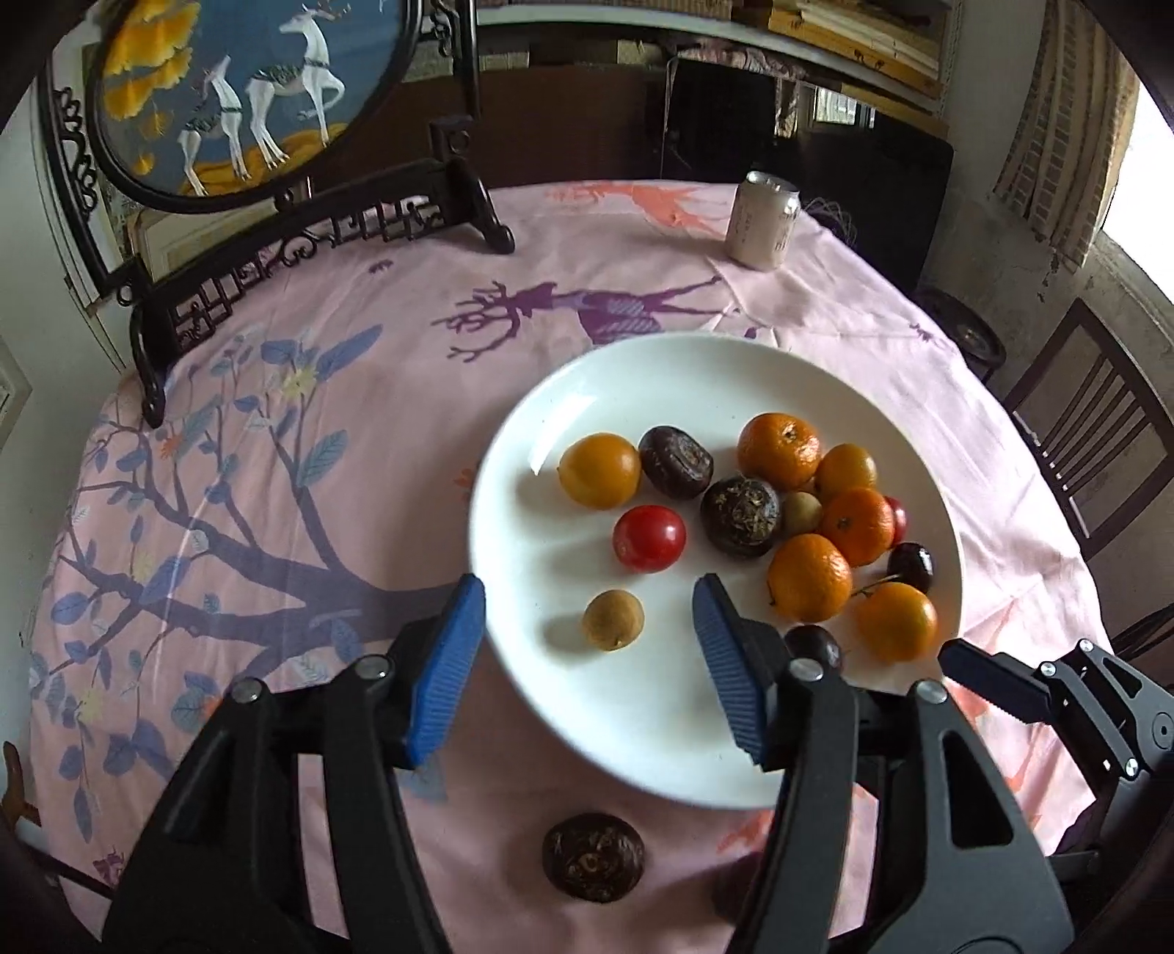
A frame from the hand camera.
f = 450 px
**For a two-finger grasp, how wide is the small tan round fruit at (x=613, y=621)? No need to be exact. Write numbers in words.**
Twenty-five millimetres

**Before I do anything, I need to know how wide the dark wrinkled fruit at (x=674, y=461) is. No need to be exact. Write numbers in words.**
Thirty-nine millimetres

